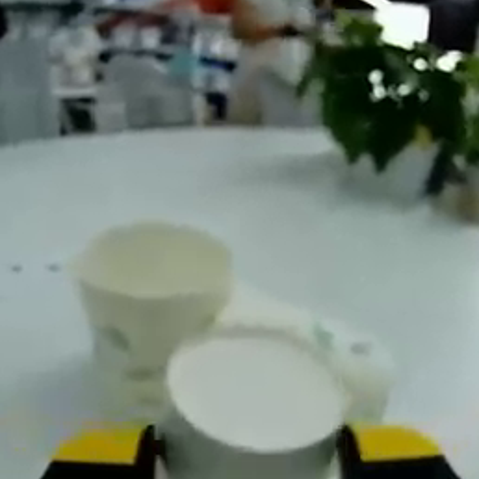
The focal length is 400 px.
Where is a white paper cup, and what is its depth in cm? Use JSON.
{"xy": [153, 279], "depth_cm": 17.1}
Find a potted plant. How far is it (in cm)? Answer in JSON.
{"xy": [396, 103], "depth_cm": 52.9}
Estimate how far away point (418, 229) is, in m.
0.520
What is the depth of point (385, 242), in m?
0.454
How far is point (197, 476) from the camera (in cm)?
9.5
